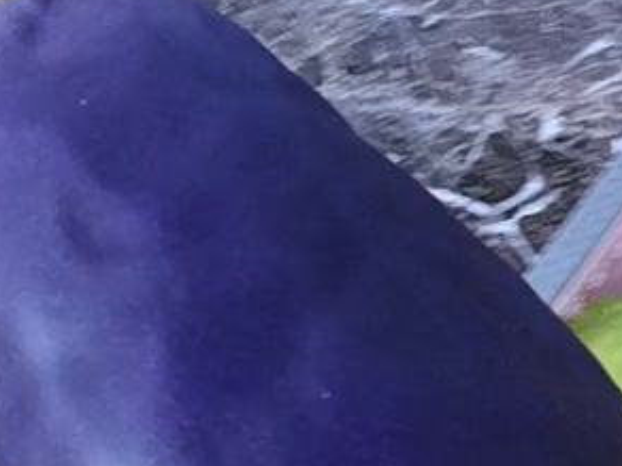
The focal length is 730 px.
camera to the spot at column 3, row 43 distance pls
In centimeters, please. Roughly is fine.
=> Approximately 8 cm.
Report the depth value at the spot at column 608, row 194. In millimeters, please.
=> Depth: 204 mm.
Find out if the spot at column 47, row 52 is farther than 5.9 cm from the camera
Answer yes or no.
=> Yes
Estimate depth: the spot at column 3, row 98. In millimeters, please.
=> I'd say 72 mm.
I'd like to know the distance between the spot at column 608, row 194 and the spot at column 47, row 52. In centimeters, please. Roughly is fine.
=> Estimated: 17 cm.
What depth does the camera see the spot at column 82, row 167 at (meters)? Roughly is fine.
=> It's about 0.07 m away.
